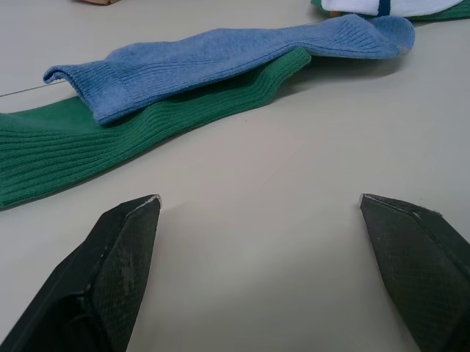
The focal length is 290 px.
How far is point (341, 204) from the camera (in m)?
0.113
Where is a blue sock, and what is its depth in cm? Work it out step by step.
Position in the image: (219, 54)
Endpoints: (78, 93), (404, 18)
Size in the image = √((404 − 78)² + (93 − 18)²) = 335 px
Actual size ≈ 19.9 cm
Depth = focal length × actual size ÷ size in the image = 290 × 19.9 ÷ 335 = 17.2 cm
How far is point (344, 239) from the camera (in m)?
0.102
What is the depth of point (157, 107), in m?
0.149
